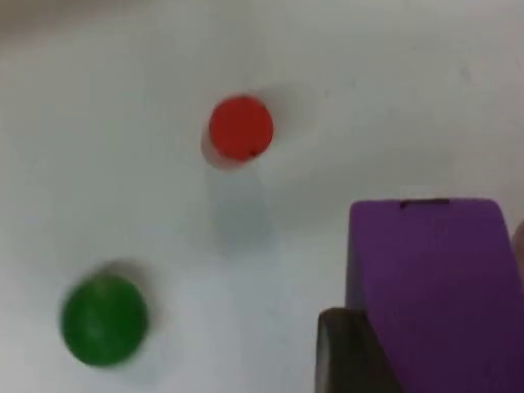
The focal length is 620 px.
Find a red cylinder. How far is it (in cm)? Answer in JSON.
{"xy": [239, 127], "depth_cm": 27.8}
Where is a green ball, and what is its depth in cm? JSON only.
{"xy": [102, 319], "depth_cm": 29.3}
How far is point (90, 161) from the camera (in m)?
0.333
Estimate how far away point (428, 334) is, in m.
0.115
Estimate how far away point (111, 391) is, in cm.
32.9
